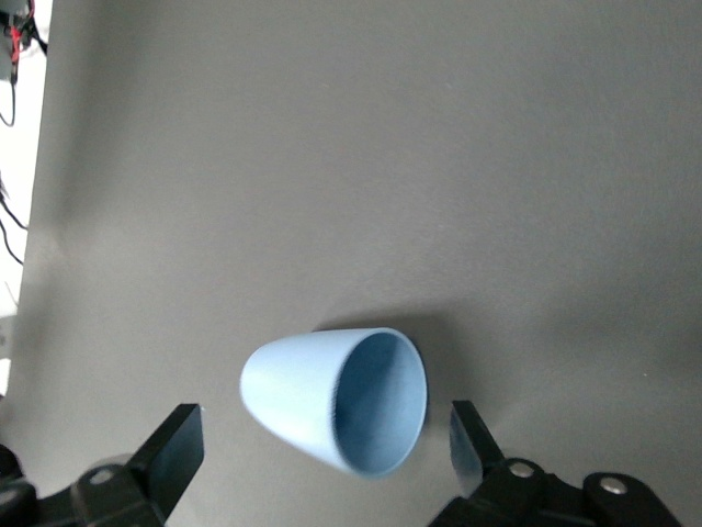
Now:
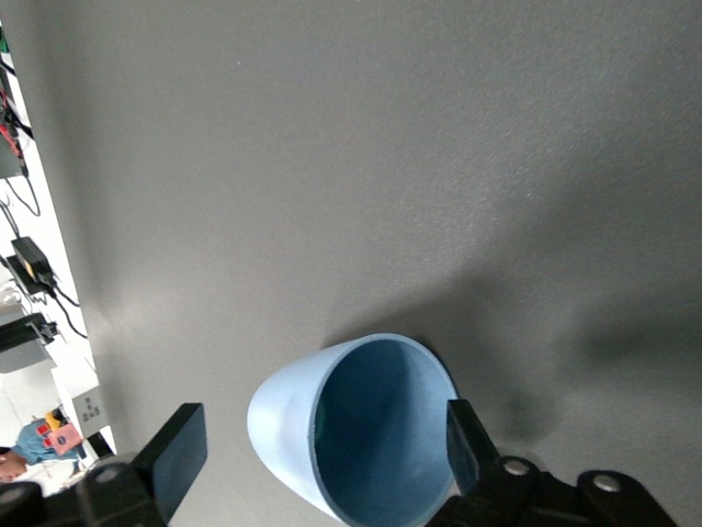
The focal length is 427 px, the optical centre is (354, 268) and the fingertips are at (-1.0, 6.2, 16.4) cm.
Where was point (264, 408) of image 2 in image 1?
[266, 373]
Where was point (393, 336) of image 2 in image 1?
[394, 332]
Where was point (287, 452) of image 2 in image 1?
[295, 415]
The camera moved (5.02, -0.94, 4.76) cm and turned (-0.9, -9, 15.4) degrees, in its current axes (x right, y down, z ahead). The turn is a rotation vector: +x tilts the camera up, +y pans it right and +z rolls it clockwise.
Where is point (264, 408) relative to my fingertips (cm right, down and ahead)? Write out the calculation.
In image 1: (266, 373)
Lens distortion: small
Corrected for the turn = (266, 373) rotated by (0.9, 9, -15.4) degrees = (363, 375)
Parallax in x = 363 - 264 = 99 px
Pixels from centre = 363 - 354 = 9 px
Depth = (focal length * move right - pixels from centre * move ahead) / parallax = (427 * 5.02 - 9 * 4.76) / 99 = (2143.54 - 42.84) / 99 = 2100.7 / 99 = 21.2 cm
Right of the camera = (x - centre x) * depth / focal length = (264 - 354) * 21.2 / 427 = -4.5 cm
Down from the camera = (y - centre y) * depth / focal length = (408 - 268) * 21.2 / 427 = 7.0 cm
From the fingertips = (right, down, depth) - fingertips = (-4.5, 7.0, 21.2) - (-1.0, 6.2, 16.4) = (-3.5, 0.8, 4.8) cm
Between the fingers? no
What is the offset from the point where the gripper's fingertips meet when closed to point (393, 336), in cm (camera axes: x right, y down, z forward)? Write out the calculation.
In image 1: (394, 332)
Lens distortion: small
Corrected for the turn = (394, 332) rotated by (0.9, 9, -15.4) degrees = (478, 305)
Parallax in x = 478 - 393 = 85 px
Pixels from centre = 478 - 354 = 124 px
Depth = (focal length * move right - pixels from centre * move ahead) / parallax = (427 * 5.02 - 124 * 4.76) / 85 = (2143.54 - 590.24) / 85 = 1553.3 / 85 = 18.3 cm
Right of the camera = (x - centre x) * depth / focal length = (393 - 354) * 18.3 / 427 = 1.7 cm
Down from the camera = (y - centre y) * depth / focal length = (336 - 268) * 18.3 / 427 = 2.9 cm
From the fingertips = (right, down, depth) - fingertips = (1.7, 2.9, 18.3) - (-1.0, 6.2, 16.4) = (2.7, -3.3, 1.9) cm
Between the fingers? no
